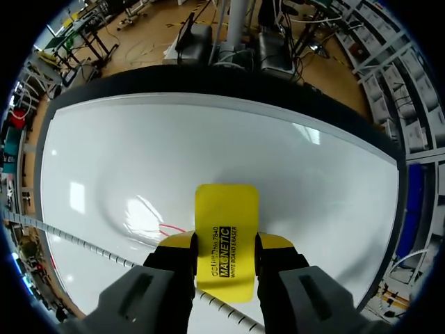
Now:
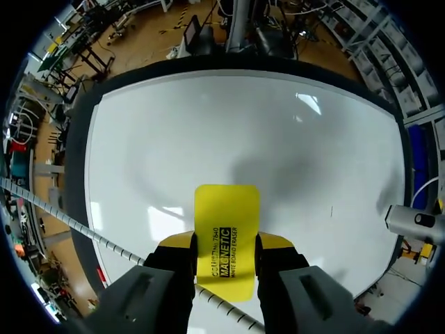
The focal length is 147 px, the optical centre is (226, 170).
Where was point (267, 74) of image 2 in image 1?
[171, 98]
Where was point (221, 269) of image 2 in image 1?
moved
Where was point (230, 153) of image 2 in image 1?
[105, 205]
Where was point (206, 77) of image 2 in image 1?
[108, 108]
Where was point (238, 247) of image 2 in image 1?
moved
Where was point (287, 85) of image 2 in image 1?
[194, 115]
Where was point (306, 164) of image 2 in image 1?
hidden
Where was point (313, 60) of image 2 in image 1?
[318, 77]
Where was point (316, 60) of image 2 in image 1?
[321, 77]
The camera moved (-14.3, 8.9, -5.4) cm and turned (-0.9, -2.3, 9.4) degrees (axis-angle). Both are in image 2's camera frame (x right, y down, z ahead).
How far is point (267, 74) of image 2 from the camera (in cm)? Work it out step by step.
Same point in image 1: (171, 98)
Lens distortion: too large to triangulate
Depth ~ 20.5 cm
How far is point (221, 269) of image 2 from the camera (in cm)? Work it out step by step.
Same point in image 1: it moved, so can't triangulate
Depth ~ 8.8 cm
